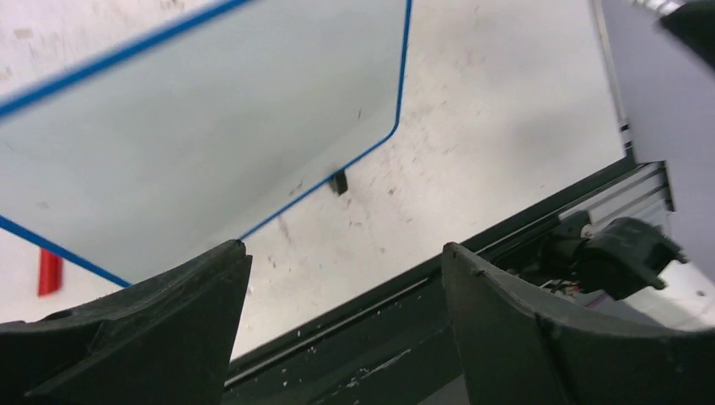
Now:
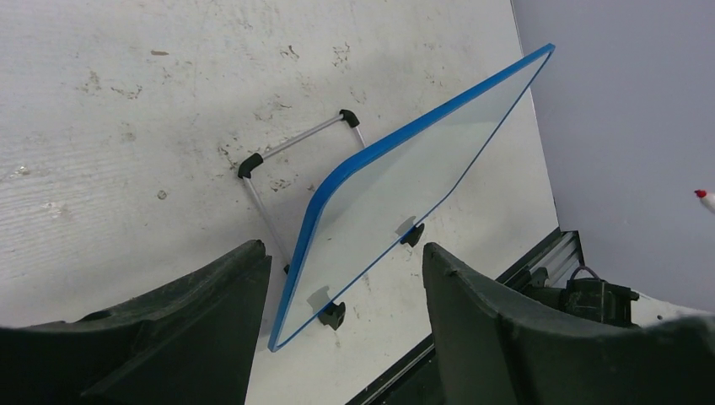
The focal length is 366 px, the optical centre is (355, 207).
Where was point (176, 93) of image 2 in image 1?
[46, 69]
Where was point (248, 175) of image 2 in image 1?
hidden
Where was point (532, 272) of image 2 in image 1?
[563, 218]
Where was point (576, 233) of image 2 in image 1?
[662, 163]
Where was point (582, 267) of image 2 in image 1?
[667, 209]
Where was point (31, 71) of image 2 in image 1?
out of view
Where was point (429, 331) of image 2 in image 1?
[377, 282]
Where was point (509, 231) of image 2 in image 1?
[523, 168]
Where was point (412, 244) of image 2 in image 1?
[341, 191]
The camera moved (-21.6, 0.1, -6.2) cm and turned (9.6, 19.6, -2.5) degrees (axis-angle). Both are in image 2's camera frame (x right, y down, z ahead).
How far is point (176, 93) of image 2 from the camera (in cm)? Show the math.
Match in image 1: (46, 69)
Lens distortion: small
Without the rotation = (46, 69) rotated by (-9.6, -19.6, 2.5) degrees = (-223, 66)
Shift in x = -223 - 176 = -399 px
Pixels from centre = -223 - 355 = -578 px
Depth = (focal length * move right - pixels from centre * move ahead) / shift = (366 * (-21.6) - (-578) * (-6.2)) / (-399) = (-7905.6 - 3583.6) / (-399) = -11489.2 / (-399) = 28.8 cm
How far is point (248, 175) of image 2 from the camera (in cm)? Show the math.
Match in image 1: hidden, so can't triangulate
Depth by eye: about 30.9 cm
